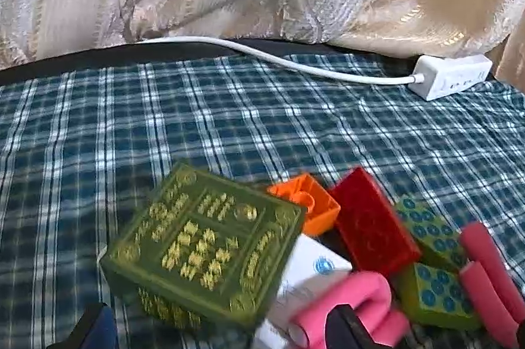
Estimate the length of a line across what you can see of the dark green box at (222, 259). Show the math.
True size ≈ 6.4 cm
Edge pixels: (134, 217), (277, 286)
Size in pixels = √((277 - 134)² + (286 - 217)²) = 159 px
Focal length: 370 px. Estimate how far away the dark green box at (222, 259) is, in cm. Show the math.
Depth = focal length × true size / size in pixels = 370 × 6.4 / 159 = 14.9 cm
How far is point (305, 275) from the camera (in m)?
0.172
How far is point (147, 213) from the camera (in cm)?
15.1
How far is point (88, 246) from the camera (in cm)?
19.5
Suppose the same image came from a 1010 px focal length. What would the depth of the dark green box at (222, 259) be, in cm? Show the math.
Depth = focal length × true size / size in pixels = 1010 × 6.4 / 159 = 40.7 cm
